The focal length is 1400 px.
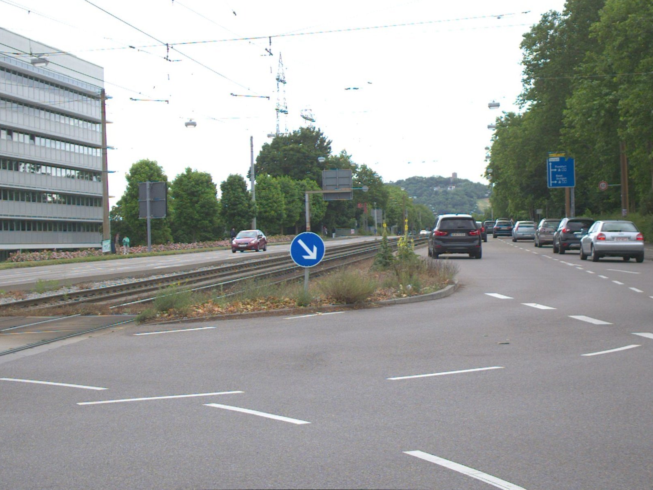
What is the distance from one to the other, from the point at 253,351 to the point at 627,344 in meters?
4.43

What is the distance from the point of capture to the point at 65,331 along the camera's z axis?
19869 millimetres

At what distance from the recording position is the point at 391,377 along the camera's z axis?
527 inches

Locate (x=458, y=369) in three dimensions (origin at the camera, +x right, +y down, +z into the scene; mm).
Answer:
(1323, 1241, 14055)

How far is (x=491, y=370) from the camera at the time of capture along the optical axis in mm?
13968

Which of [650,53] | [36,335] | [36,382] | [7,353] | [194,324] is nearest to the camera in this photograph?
[36,382]

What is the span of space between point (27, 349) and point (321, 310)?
21.7 ft

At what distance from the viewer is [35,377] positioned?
44.7ft

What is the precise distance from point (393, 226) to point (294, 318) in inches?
831

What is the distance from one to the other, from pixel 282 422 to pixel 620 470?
284 centimetres

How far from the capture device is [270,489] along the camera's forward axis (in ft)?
26.0

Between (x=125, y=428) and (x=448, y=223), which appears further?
(x=448, y=223)

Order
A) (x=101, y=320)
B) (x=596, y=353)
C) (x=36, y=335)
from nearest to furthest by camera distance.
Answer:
(x=596, y=353) < (x=36, y=335) < (x=101, y=320)

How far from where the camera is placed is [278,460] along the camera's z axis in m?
8.98

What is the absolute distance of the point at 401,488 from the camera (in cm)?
791

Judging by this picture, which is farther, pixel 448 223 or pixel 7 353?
pixel 448 223

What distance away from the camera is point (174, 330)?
771 inches

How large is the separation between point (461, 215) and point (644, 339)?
32.6 metres

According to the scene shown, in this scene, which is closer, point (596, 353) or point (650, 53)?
point (596, 353)

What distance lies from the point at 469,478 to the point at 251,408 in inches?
133

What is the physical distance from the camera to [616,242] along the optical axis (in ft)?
151

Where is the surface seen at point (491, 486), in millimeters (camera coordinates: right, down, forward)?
(936, 1355, 7926)

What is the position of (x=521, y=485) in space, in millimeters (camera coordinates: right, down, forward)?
(1119, 1370, 8038)
